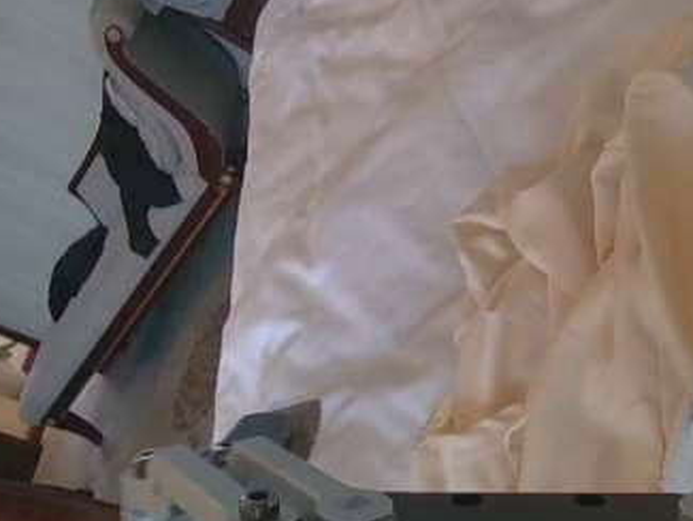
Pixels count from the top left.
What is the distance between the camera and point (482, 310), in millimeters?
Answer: 433mm
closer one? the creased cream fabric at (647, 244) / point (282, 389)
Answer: the creased cream fabric at (647, 244)
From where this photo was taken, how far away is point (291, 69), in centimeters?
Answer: 127.8cm
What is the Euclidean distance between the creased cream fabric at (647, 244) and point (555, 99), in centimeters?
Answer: 32.3cm
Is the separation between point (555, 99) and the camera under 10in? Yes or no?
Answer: no
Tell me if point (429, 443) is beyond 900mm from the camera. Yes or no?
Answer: no
